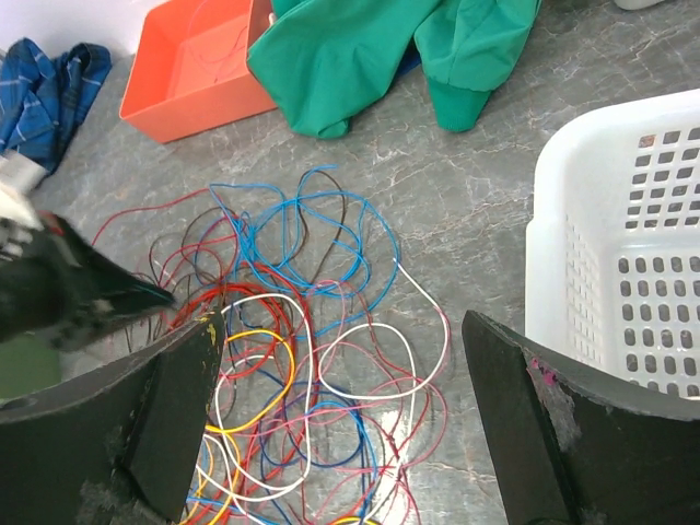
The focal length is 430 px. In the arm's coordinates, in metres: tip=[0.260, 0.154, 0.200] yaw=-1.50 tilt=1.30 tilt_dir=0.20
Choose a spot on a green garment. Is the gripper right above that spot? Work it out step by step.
Green garment: pixel (326, 60)
Spot straight below the gripper: (458, 385)
Gap right in the image ≈ -0.075 m
Gap up in the image ≈ 0.290 m
Image right, in the arm's axes = (cos(yaw), sin(yaw)) = (cos(-1.50), sin(-1.50)) = (0.071, -0.997)
Image up, in the arm's axes = (-sin(yaw), cos(yaw)) = (0.997, 0.071)
Move = gap right × image right + gap up × image up = -0.075 × (0.071, -0.997) + 0.290 × (0.997, 0.071) = (0.284, 0.095) m
Goal = tip + move = (0.260, 0.154) + (0.284, 0.095) = (0.544, 0.249) m
Distance to move = √(0.284² + 0.095²) = 0.299 m
Lined up (within 0.02 m)? 0.299 ≥ 0.02, so no
